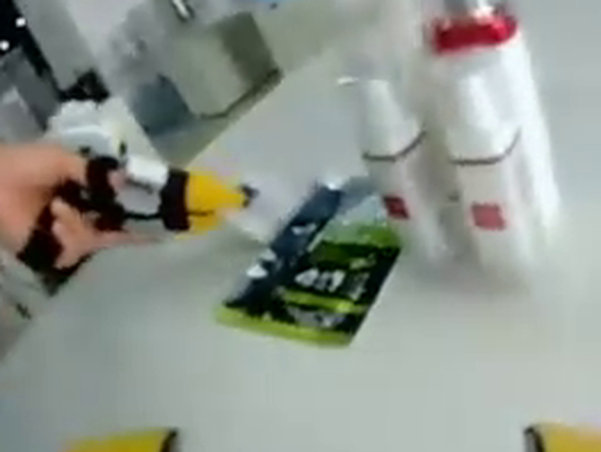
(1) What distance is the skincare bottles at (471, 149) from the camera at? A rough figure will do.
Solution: 18 centimeters
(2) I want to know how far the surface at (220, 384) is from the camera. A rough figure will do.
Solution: 28 centimeters
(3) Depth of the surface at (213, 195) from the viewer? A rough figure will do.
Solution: 38 centimeters
